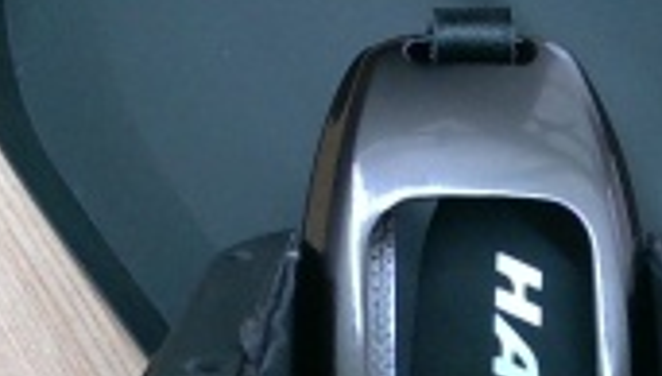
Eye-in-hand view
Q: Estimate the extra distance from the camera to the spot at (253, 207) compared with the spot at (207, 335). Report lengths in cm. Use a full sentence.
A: Relative to the spot at (207, 335), the spot at (253, 207) is further back by 10.2 centimeters.
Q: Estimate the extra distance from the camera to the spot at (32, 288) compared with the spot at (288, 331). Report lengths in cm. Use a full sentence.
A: Relative to the spot at (288, 331), the spot at (32, 288) is further back by 9.3 centimeters.
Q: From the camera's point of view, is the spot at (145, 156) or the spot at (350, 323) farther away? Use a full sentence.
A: Between the spot at (350, 323) and the spot at (145, 156), the more distant from the lens is the spot at (145, 156).
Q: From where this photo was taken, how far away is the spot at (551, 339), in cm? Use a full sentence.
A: The spot at (551, 339) appears at a camera distance of 8.0 centimeters.
